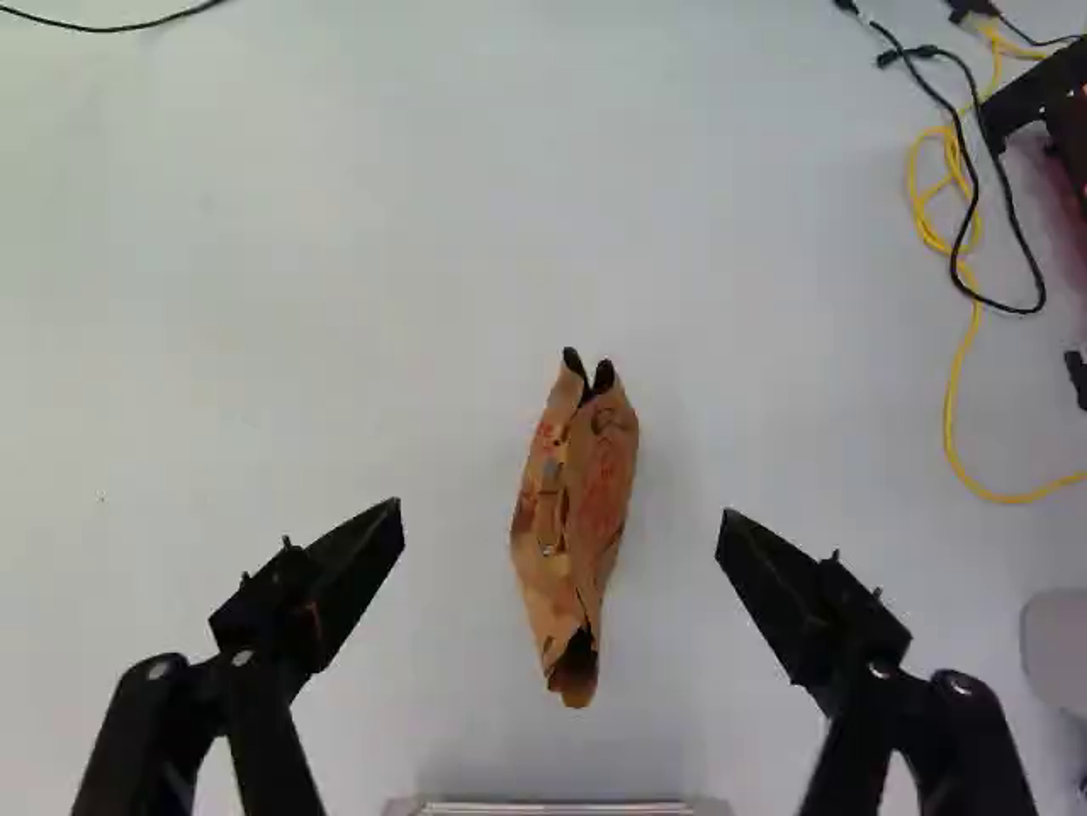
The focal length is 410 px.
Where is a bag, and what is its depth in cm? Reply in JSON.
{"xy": [580, 517], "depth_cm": 47.8}
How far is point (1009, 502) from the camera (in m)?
0.76
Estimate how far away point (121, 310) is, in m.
0.78
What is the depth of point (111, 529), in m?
0.73
